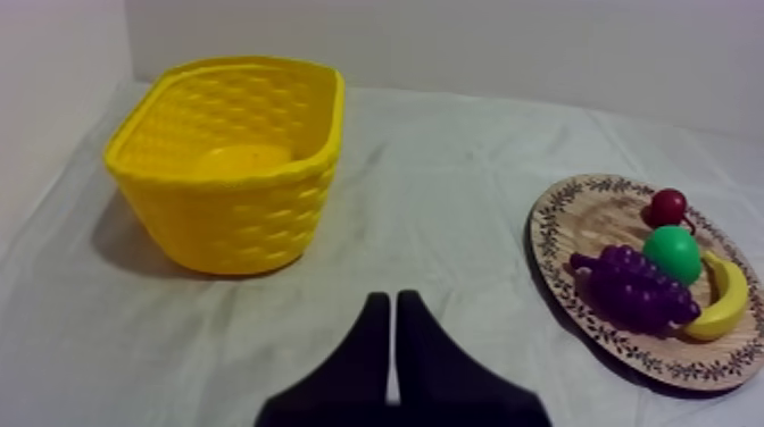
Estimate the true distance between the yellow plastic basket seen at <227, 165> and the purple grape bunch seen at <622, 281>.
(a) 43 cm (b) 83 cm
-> a
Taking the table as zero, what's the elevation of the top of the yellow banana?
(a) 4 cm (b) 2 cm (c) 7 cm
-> a
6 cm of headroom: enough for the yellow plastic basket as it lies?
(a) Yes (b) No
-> b
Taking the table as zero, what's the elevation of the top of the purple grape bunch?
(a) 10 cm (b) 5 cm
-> b
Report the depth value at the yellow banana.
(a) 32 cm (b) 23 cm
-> a
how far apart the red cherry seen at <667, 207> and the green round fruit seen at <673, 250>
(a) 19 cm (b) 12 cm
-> b
